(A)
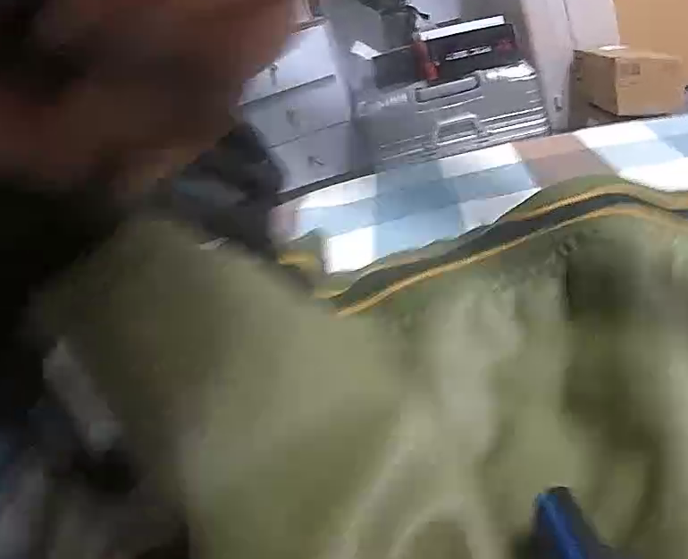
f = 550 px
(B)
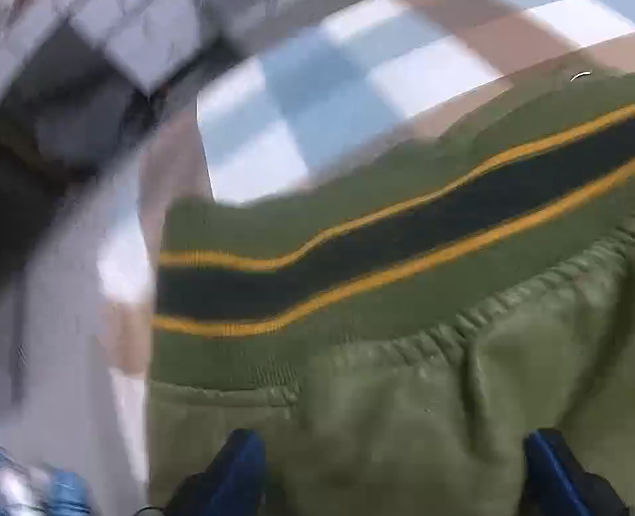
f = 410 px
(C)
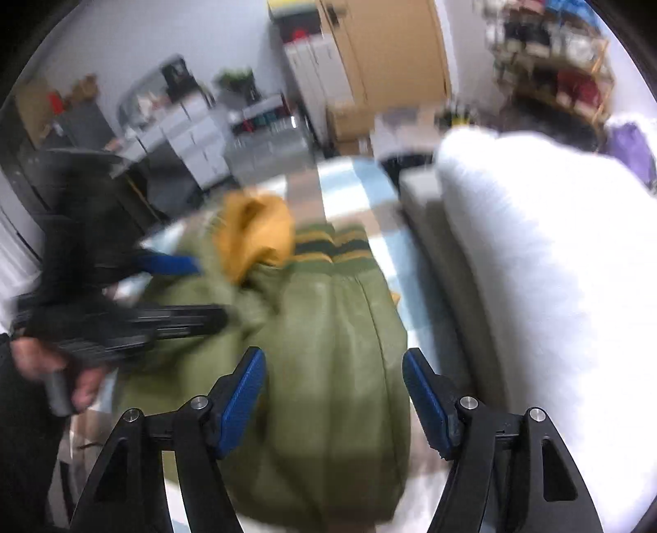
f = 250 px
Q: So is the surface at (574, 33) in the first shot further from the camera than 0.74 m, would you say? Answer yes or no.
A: Yes
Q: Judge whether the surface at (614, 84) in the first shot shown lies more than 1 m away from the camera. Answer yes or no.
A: Yes
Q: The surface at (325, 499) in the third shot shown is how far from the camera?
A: Along the camera's viewing axis, the surface at (325, 499) in the third shot shown is 0.10 m out.
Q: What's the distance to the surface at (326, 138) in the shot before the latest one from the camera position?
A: The z-distance from the camera to the surface at (326, 138) in the shot before the latest one is 0.31 m.
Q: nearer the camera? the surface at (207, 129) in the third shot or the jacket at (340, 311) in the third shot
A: In the depth comparison of the surface at (207, 129) in the third shot and the jacket at (340, 311) in the third shot, the closer one is the jacket at (340, 311) in the third shot.
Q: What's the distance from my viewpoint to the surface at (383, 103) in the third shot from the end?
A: The distance between the lens and the surface at (383, 103) in the third shot from the end is 1.66 m.
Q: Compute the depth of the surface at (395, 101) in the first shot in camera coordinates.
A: The surface at (395, 101) in the first shot sits 1.65 m from the camera.
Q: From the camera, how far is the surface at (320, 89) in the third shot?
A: Looking through the camera, the surface at (320, 89) in the third shot is about 1.10 m away.
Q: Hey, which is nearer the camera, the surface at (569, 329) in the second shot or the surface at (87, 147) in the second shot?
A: Between the surface at (569, 329) in the second shot and the surface at (87, 147) in the second shot, the one that comes first in depth is the surface at (569, 329) in the second shot.
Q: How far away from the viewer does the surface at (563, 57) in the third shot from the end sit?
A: The distance between the lens and the surface at (563, 57) in the third shot from the end is 1.71 m.
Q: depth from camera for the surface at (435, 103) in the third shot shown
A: The range from the camera to the surface at (435, 103) in the third shot shown is 1.58 m.
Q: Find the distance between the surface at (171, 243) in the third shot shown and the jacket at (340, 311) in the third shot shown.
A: The distance separating the surface at (171, 243) in the third shot shown and the jacket at (340, 311) in the third shot shown is roughly 0.45 m.
